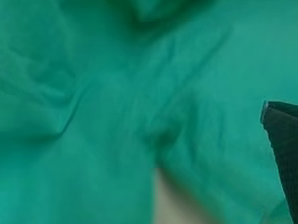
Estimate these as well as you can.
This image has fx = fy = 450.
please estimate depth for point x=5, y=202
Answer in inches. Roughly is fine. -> Roughly 10 in from the viewpoint.
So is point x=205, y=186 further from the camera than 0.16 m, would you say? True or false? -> True
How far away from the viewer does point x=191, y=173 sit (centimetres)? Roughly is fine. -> Approximately 26 cm.
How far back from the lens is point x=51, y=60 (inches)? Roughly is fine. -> The camera is 11 in from point x=51, y=60.
